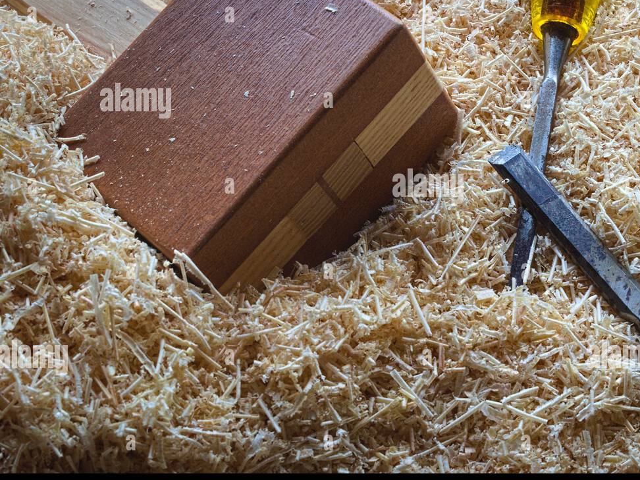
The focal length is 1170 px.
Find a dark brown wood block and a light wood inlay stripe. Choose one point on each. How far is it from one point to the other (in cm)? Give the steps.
Dark brown wood block: pixel (259, 114), depth: about 50.8 cm
Light wood inlay stripe: pixel (285, 238), depth: about 51.3 cm
Offset across the image: about 5.5 cm
Depth offset = 51.3 - 50.8 = 0.5 cm
Straight-line distance = sqrt(offset across the image^2 + depth offset^2) = sqrt(5.5^2 + 0.5^2) = 5.5 cm
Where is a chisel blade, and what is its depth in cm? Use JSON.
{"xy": [590, 253], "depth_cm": 50.9}
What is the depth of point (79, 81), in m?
0.54
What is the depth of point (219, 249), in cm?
49.7
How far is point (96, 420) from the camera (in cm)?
45.7
